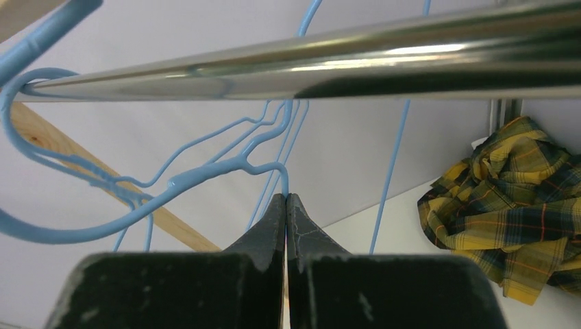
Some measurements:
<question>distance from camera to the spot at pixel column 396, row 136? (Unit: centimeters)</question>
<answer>approx. 54.7 centimeters</answer>
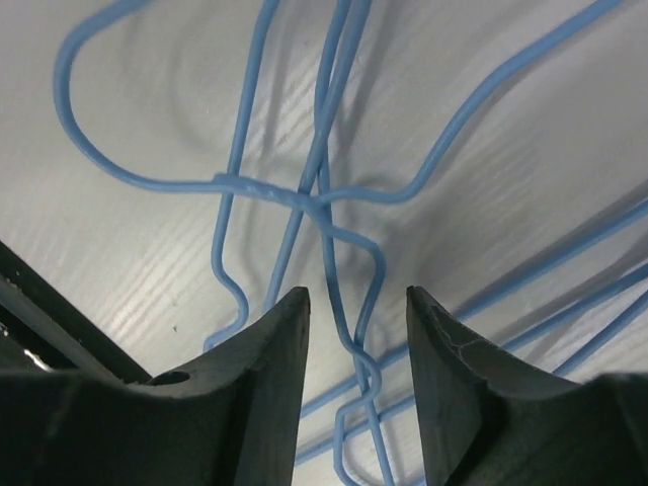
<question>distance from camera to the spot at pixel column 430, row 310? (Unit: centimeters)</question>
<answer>approx. 11.4 centimeters</answer>
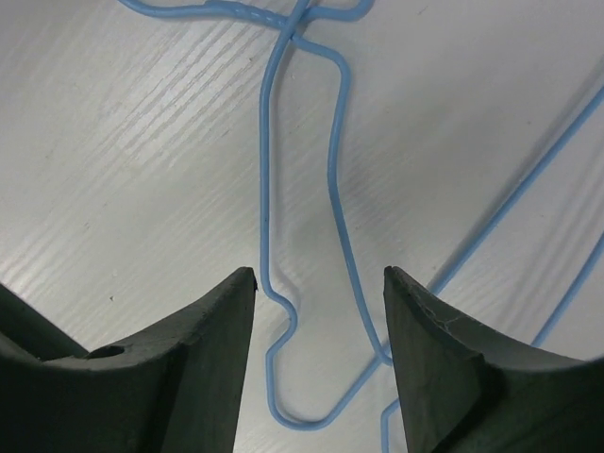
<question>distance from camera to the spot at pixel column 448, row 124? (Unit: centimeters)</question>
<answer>approx. 16.6 centimeters</answer>
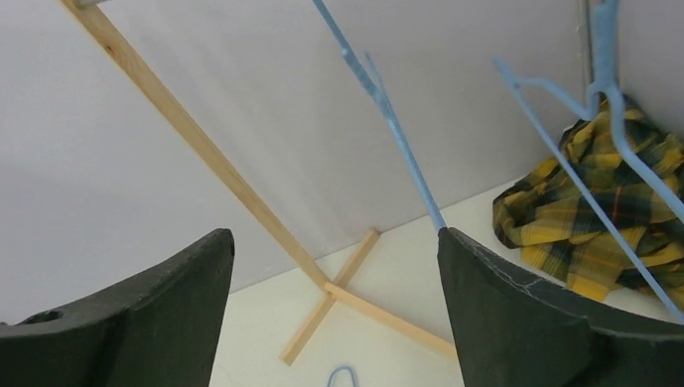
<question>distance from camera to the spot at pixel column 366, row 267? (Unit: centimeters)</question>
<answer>approx. 76.2 centimeters</answer>
